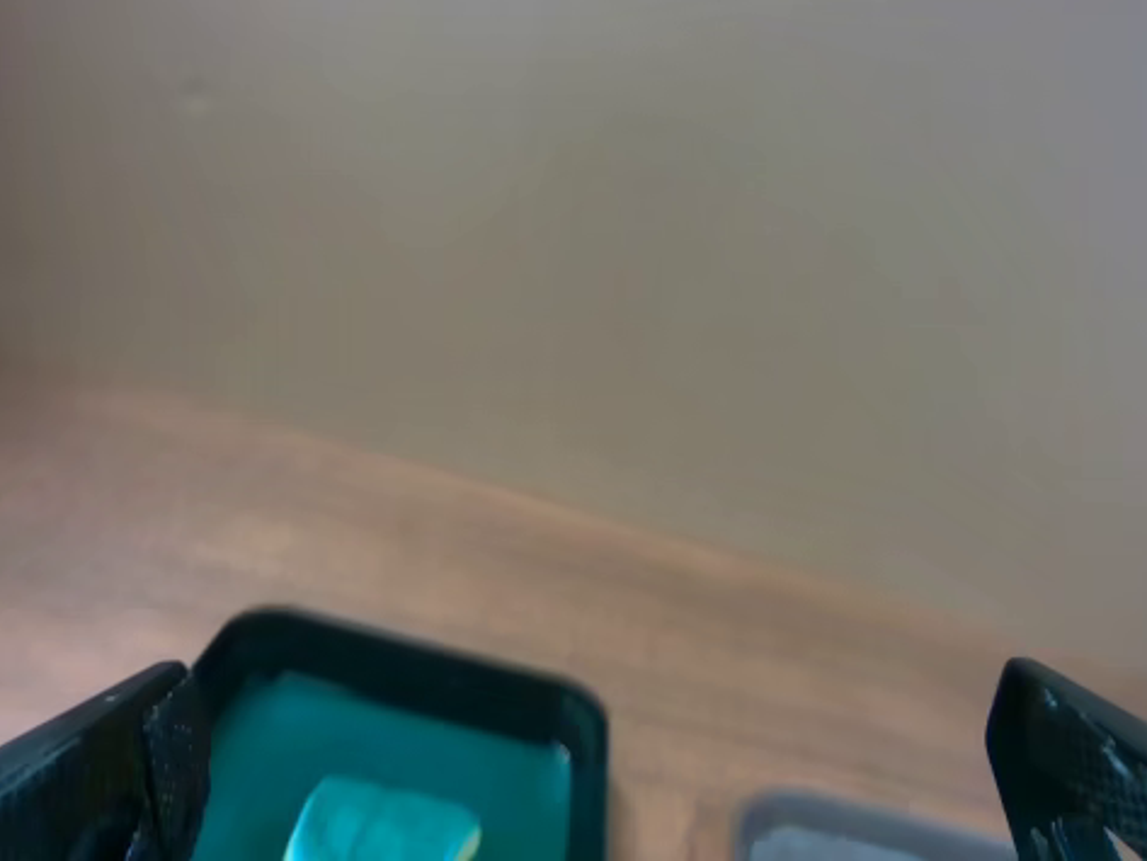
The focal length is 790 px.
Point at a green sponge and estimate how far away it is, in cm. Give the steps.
Location: (364, 823)
Endpoints: (299, 818), (474, 818)
Apparent span = 474 - 299 = 175 px
Real span ≈ 6.6 cm
Distance from the camera = focal length * real span / apparent span = 790 * 6.6 / 175 = 29.8 cm
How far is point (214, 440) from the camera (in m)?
0.591
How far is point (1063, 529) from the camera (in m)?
0.636
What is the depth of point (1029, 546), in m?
0.643
